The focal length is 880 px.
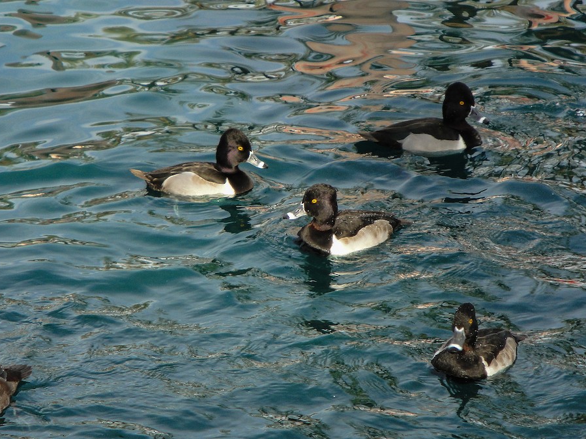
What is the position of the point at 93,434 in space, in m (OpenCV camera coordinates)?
(-1.62, 1.74, 7.11)

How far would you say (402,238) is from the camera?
34.5 feet

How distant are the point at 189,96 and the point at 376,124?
11.4 feet

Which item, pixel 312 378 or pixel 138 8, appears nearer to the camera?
pixel 312 378

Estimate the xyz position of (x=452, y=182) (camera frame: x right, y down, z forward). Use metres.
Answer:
(2.19, -0.51, 12.03)

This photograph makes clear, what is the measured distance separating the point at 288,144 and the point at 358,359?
5969 millimetres

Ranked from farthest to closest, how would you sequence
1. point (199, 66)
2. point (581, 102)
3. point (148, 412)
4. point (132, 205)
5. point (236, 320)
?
point (199, 66) → point (581, 102) → point (132, 205) → point (236, 320) → point (148, 412)

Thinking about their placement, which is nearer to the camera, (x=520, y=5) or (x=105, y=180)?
(x=105, y=180)

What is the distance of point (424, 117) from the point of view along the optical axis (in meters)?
14.4

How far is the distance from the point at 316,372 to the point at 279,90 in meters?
8.51

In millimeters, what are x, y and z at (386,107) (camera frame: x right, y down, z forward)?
(1557, -1867, 14643)

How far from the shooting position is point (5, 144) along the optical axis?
13.6m

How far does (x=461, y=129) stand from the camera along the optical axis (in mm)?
13118

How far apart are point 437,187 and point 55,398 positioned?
6194 millimetres

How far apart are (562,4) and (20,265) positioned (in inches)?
508

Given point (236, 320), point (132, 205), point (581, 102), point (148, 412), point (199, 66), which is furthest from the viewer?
point (199, 66)

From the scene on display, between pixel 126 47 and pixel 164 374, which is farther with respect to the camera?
pixel 126 47

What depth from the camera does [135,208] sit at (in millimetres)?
11557

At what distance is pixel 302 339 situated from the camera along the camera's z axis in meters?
8.42

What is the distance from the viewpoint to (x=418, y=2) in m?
18.7

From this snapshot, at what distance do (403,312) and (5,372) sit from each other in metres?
3.84

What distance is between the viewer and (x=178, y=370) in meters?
7.93

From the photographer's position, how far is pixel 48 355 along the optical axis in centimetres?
813
